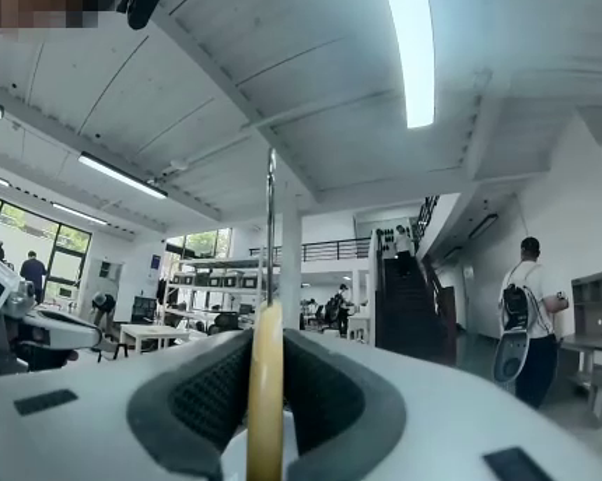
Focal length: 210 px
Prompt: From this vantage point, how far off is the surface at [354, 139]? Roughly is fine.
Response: 196cm.

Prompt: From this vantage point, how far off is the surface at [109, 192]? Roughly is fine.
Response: 270cm.

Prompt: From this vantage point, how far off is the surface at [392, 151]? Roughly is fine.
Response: 212cm.

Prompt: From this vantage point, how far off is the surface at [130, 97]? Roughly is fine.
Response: 124cm.

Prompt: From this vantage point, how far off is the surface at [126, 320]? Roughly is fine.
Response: 416cm.

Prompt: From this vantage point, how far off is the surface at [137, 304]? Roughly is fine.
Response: 441cm.

